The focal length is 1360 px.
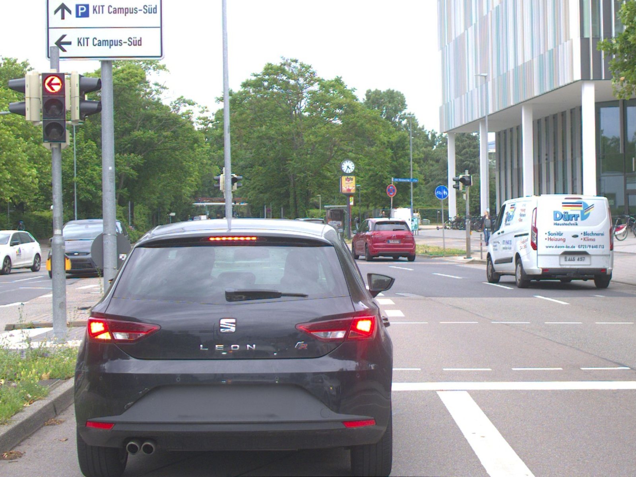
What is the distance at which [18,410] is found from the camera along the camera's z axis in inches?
364

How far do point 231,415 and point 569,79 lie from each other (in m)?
68.9

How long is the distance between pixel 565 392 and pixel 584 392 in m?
0.16

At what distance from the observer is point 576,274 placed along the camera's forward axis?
1095 inches

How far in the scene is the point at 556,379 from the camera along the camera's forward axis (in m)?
12.1

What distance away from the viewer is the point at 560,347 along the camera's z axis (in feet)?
50.2

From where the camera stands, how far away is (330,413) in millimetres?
6800

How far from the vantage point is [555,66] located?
252 feet

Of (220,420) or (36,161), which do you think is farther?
(36,161)

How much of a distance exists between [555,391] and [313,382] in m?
4.74

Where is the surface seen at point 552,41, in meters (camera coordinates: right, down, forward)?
(13.32, -11.14, 77.36)

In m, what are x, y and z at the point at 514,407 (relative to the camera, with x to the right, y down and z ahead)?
(1.52, 1.30, 10.57)

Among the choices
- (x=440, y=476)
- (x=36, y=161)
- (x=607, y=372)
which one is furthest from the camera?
(x=36, y=161)

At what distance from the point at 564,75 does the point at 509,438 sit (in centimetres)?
6801

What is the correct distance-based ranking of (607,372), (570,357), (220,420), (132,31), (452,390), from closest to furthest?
1. (220,420)
2. (452,390)
3. (607,372)
4. (570,357)
5. (132,31)

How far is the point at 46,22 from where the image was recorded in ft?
65.6

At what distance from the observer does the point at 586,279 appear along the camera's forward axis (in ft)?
93.0

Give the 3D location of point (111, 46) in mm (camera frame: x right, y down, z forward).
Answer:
(-3053, -2817, 20148)

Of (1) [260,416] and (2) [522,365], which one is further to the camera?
(2) [522,365]

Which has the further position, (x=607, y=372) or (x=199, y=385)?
(x=607, y=372)

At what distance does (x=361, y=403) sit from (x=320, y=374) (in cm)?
30

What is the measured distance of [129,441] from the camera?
6.94 meters

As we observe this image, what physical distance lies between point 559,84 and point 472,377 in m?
65.4
